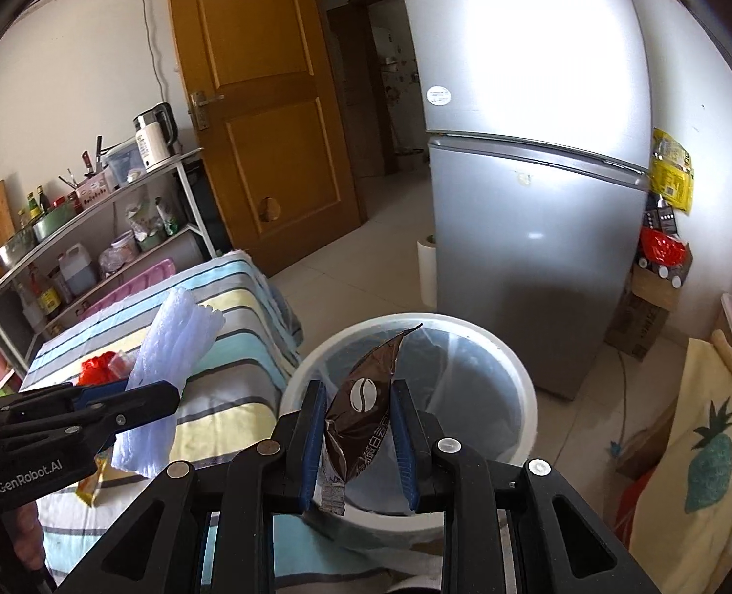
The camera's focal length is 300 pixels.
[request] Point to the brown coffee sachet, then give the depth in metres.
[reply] (361, 412), 0.111 meters
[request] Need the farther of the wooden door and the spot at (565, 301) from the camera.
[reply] the wooden door
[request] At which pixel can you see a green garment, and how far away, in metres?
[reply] no green garment visible
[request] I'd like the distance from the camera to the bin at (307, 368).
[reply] 0.309 meters
